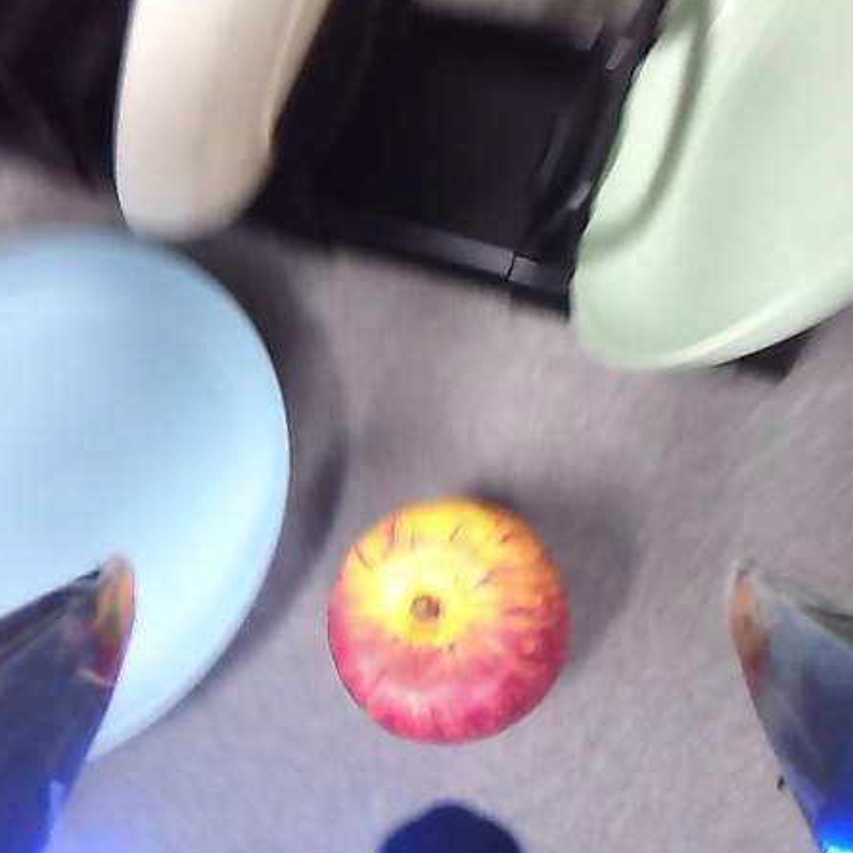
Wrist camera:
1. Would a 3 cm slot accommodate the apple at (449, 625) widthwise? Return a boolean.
false
